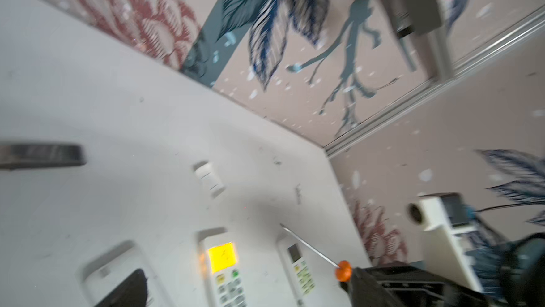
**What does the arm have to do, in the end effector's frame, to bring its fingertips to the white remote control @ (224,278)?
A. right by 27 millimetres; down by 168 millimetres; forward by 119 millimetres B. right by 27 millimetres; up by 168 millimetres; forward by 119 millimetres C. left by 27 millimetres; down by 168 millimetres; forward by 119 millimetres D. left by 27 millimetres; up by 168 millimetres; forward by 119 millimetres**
C. left by 27 millimetres; down by 168 millimetres; forward by 119 millimetres

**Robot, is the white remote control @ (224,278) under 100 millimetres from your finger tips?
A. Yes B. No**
B. No

